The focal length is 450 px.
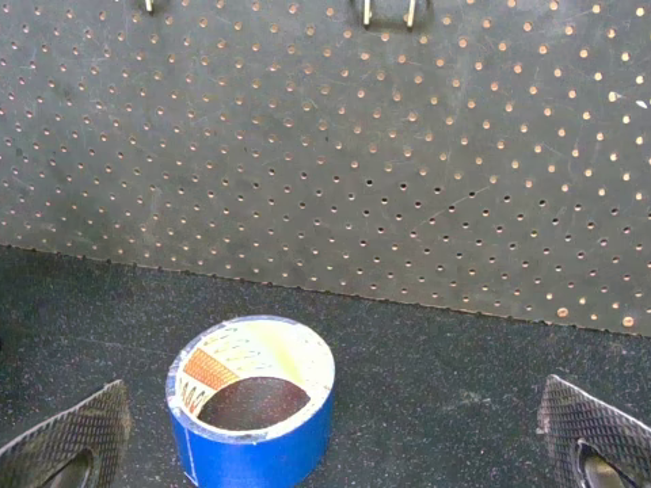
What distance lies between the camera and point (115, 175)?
38.1cm

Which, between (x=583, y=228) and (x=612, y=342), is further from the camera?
(x=612, y=342)

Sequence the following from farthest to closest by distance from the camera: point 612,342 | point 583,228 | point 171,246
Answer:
1. point 171,246
2. point 612,342
3. point 583,228

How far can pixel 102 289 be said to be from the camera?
37.7cm

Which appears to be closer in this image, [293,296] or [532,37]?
[532,37]

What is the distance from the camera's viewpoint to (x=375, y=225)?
0.355 meters

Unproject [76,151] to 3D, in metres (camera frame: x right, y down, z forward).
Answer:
(-0.209, -0.078, 0.378)

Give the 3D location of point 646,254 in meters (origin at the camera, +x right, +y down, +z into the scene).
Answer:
(0.238, 0.008, 0.322)

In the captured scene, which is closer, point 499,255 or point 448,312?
point 499,255

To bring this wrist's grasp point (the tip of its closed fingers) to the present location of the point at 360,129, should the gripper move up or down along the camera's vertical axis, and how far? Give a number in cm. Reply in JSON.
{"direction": "up", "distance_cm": 11.5}

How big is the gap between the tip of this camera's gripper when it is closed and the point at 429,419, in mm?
203

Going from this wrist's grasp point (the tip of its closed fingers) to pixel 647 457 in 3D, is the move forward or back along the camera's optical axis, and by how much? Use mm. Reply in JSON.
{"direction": "back", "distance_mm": 33}

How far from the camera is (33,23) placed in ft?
1.104

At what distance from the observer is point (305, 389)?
28.8 cm

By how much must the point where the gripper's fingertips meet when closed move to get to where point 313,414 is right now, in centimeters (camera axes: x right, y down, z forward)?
(-0.8, 5.3, 12.1)

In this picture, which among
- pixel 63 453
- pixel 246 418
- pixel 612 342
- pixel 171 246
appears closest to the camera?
pixel 63 453

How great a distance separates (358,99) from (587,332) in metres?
0.261

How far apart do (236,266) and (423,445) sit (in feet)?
0.716

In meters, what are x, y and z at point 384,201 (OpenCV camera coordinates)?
(0.046, -0.033, 0.344)

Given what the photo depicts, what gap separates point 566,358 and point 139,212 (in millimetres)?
369

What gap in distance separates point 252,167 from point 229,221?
0.054 meters

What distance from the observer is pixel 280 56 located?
1.023ft

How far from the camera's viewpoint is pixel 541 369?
1.038ft

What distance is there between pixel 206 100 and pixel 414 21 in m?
0.159

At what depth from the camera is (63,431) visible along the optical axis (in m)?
0.074

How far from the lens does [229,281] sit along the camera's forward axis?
1.303 ft

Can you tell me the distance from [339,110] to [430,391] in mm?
206
